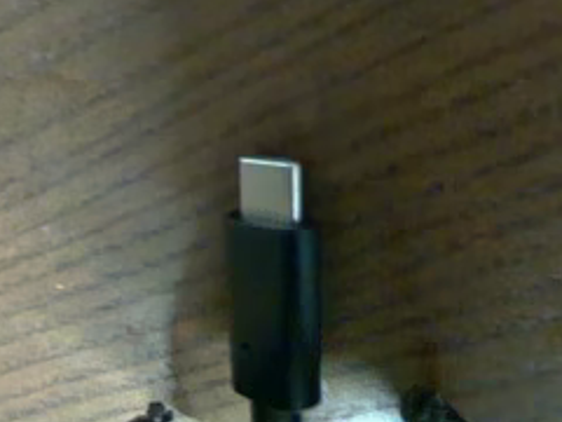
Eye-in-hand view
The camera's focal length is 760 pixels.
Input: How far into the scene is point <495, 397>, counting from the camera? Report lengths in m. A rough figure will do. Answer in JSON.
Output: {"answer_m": 0.09}
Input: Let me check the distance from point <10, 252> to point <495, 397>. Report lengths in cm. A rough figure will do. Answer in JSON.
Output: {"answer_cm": 7}
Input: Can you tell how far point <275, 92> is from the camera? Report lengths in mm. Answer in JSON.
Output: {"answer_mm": 87}
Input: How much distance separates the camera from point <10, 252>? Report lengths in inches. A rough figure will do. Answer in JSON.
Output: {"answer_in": 4}
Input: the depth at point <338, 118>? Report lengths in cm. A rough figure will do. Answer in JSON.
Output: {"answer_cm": 9}
